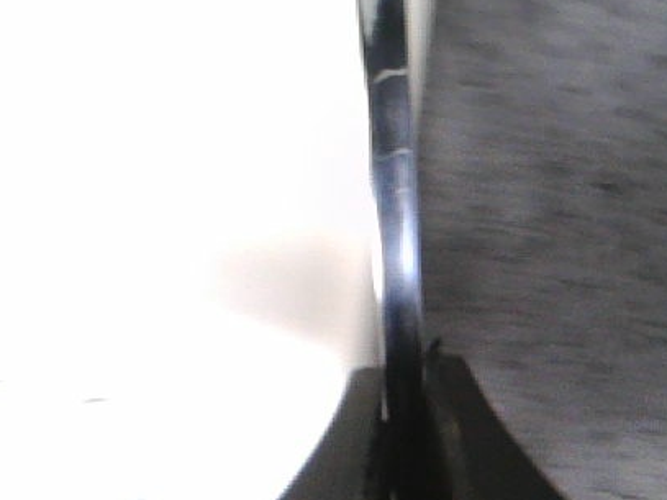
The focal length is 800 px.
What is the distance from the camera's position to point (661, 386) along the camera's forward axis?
172 mm

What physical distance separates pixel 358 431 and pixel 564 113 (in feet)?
0.310

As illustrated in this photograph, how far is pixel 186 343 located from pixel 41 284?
32mm

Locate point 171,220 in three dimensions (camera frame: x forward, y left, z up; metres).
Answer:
(0.170, 0.033, 0.006)

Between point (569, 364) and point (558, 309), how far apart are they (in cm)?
1.3

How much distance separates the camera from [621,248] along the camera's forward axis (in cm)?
16.6

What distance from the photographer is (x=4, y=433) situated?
18.2 centimetres

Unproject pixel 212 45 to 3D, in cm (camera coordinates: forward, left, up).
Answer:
(16.2, 2.4, 4.1)

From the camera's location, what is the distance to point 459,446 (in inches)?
3.50

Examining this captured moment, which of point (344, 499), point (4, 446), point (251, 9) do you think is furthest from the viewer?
point (4, 446)

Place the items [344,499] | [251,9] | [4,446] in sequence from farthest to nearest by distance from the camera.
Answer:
[4,446] → [251,9] → [344,499]

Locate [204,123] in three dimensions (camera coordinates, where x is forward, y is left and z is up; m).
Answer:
(0.165, 0.026, 0.026)

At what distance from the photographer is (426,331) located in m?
0.173

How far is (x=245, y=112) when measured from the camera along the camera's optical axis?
164mm

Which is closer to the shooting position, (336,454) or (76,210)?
(336,454)

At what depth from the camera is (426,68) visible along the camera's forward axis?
161 millimetres

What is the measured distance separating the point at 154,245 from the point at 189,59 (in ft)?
0.127

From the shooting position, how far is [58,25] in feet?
0.534

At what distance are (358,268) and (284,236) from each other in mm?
17

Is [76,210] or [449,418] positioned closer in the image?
[449,418]

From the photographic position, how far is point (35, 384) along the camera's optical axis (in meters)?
0.179

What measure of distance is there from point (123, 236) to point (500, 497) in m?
0.113
